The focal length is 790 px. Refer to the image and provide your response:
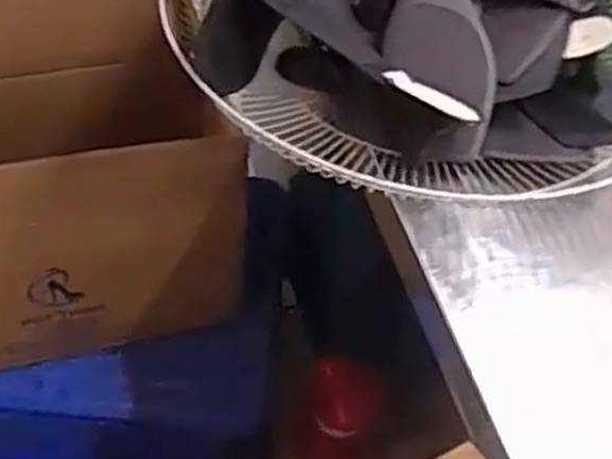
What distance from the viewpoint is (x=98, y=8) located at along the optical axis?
3.049ft

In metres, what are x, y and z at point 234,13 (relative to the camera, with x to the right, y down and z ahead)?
(-0.054, -0.163, 0.582)

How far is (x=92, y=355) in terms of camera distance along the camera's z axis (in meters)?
1.04

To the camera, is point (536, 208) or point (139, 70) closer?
point (536, 208)

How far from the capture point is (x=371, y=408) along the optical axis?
3.304ft

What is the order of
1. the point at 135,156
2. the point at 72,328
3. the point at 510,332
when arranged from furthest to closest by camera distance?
the point at 72,328
the point at 135,156
the point at 510,332

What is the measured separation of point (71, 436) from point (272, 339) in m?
0.27

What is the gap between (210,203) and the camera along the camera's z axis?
86.2cm

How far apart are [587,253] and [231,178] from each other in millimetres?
386

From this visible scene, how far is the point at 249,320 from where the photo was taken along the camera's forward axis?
3.442ft

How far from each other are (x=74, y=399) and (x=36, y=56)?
43.4cm

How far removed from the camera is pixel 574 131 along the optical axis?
0.61 metres

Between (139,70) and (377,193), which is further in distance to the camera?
(139,70)

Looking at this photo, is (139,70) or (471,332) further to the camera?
(139,70)

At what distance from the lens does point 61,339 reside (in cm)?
99.6

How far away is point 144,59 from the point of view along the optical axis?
39.04 inches

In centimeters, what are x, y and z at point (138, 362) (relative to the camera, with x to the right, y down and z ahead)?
(-21.6, 16.7, 104.0)

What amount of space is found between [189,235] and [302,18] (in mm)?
378

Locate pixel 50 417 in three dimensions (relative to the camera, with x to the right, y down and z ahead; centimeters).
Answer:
(-31.7, 23.0, 100.8)

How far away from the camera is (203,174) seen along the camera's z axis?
81.6cm

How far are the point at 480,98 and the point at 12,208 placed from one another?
478 millimetres

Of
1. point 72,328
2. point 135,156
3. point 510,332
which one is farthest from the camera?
point 72,328

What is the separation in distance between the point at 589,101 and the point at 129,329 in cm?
63.6
